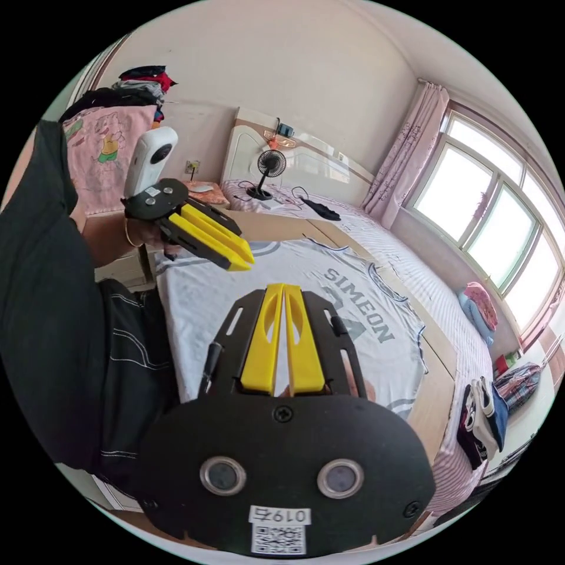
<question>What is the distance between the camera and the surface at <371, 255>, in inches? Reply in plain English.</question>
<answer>The surface at <371, 255> appears at a camera distance of 43.6 inches.</answer>
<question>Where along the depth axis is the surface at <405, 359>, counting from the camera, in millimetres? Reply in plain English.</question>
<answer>The camera is separated from the surface at <405, 359> by 474 millimetres.</answer>
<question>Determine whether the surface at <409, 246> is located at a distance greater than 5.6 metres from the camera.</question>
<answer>no</answer>
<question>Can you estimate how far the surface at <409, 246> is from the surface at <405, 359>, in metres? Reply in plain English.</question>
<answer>The estimated distance from the surface at <409, 246> to the surface at <405, 359> is 2.661 metres.</answer>
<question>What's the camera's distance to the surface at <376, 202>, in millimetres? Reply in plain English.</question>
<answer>The distance from the camera to the surface at <376, 202> is 2441 millimetres.</answer>
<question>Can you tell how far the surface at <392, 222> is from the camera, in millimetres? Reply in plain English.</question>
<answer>Relative to the camera, the surface at <392, 222> sits at a depth of 2368 millimetres.</answer>
